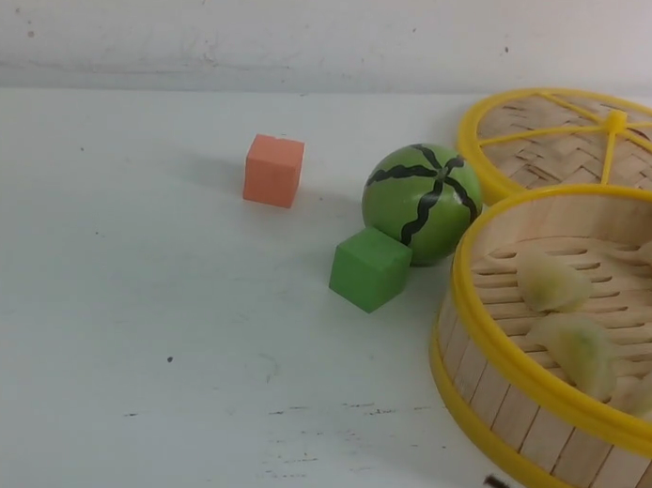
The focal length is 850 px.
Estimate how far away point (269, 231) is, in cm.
58.8
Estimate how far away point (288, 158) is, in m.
0.598
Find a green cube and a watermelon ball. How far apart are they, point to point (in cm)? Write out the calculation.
Green cube: pixel (371, 265), depth: about 50.9 cm
Watermelon ball: pixel (421, 199), depth: about 52.0 cm
Gap in the image plane: about 5.2 cm
Depth gap = 52.0 - 50.9 = 1.1 cm
Straight-line distance = sqrt(gap in the image plane^2 + depth gap^2) = sqrt(5.2^2 + 1.1^2) = 5.3 cm
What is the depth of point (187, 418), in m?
0.449
